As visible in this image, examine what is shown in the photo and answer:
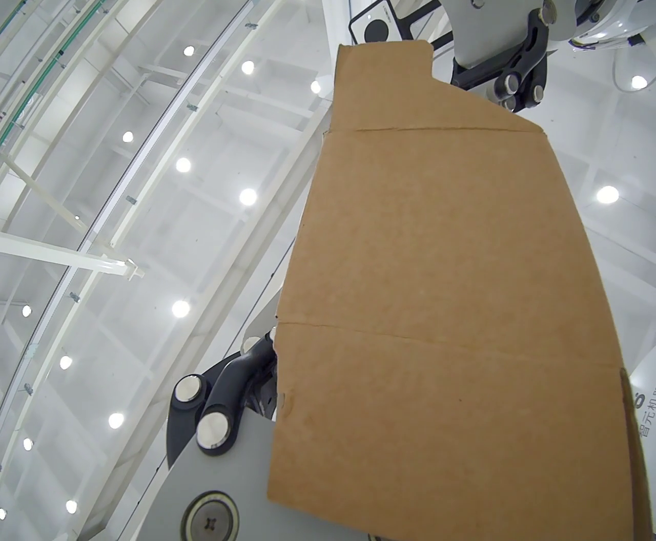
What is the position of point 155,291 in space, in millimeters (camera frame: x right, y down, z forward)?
(-2370, 402, 3517)

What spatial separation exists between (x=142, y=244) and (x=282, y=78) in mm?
3219

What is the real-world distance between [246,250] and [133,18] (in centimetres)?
326.7

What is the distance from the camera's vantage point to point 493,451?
1.92 inches

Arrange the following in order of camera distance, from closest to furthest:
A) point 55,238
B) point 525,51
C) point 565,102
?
point 525,51, point 565,102, point 55,238

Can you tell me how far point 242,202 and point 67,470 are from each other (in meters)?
4.950

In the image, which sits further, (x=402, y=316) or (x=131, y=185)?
(x=131, y=185)

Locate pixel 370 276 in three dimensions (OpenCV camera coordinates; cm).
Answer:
(1.4, 0.4, 6.5)

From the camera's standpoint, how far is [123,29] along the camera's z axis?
8.987ft

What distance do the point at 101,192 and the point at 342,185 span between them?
4.851 m

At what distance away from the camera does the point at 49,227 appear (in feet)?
10.486

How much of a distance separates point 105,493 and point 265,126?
5.863m

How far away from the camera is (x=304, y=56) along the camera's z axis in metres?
3.389

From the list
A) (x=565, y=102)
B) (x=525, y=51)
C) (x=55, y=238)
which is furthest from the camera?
(x=55, y=238)

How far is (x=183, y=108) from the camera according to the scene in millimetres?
3090

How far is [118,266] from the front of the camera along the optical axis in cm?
313.1

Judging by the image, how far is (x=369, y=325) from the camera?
0.061m

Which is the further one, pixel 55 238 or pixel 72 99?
pixel 55 238

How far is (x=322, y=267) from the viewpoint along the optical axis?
0.068 metres

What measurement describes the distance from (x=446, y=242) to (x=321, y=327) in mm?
41

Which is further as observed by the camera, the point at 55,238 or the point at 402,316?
the point at 55,238

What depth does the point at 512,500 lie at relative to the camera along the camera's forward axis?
0.045 m

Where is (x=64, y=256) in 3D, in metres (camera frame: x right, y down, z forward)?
(-2.714, -0.085, 2.483)
